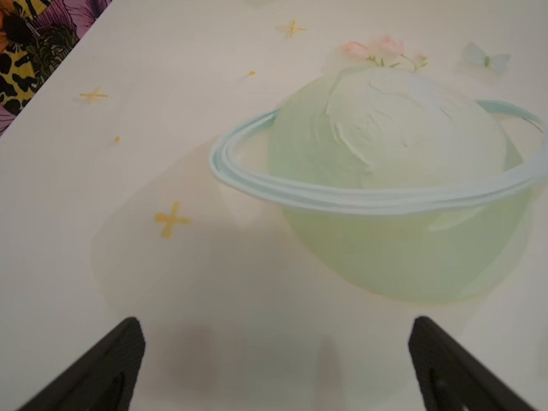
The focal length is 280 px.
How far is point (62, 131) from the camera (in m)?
0.23
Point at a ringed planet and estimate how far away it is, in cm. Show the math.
Position in the image: (386, 177)
Endpoints: (245, 121), (528, 232)
Size in pixels = √((528 − 245)² + (232 − 121)²) = 304 px
Physical size ≈ 21.8 cm
Distance = focal length × physical size ÷ size in pixels = 280 × 21.8 ÷ 304 = 20.1 cm
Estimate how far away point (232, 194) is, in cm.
20.1
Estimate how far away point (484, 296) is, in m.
0.17
